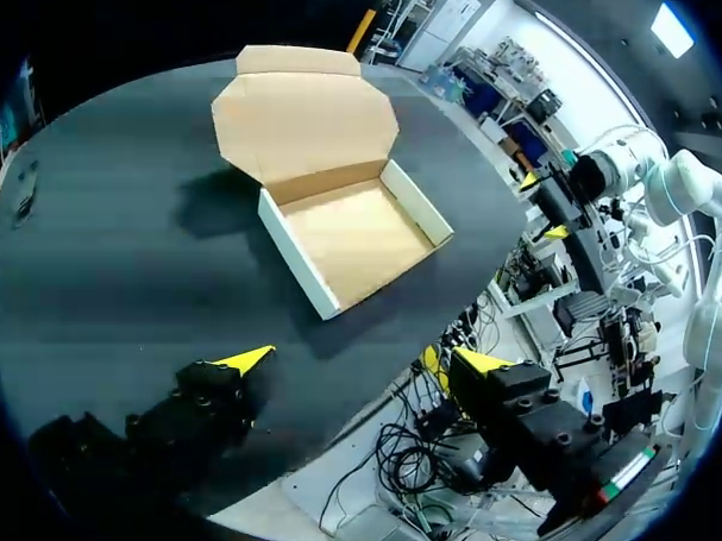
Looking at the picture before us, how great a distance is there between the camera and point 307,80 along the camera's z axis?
0.24 m

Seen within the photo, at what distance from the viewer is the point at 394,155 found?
0.41 m

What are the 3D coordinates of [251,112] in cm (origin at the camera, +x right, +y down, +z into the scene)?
(-11.3, -16.0, 20.1)

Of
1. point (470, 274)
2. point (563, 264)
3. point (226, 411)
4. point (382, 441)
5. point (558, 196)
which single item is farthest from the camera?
point (563, 264)

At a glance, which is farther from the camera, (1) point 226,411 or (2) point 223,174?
(2) point 223,174

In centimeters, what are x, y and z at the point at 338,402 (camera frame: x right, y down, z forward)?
(-2.2, 12.5, 21.4)

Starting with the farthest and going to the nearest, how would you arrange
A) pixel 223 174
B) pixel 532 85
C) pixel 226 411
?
pixel 532 85 > pixel 223 174 > pixel 226 411

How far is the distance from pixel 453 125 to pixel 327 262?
63.9cm

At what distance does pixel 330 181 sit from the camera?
0.29m

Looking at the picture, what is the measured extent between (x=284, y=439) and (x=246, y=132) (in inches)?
11.44

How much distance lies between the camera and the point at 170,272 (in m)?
0.19

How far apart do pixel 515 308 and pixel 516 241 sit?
3.992 ft

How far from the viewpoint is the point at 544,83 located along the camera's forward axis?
248.2 cm

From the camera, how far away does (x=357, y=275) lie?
10.84 inches

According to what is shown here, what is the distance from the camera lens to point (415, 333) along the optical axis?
280mm

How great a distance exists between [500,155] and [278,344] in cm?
391.2

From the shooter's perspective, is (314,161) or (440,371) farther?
(440,371)

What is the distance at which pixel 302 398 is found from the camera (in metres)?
0.20

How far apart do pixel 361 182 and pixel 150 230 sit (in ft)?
0.91

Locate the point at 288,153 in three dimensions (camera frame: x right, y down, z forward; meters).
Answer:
(-0.077, -0.122, 0.237)

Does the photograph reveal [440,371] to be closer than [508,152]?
Yes

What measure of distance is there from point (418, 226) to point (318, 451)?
306 mm

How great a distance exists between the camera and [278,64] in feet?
0.68
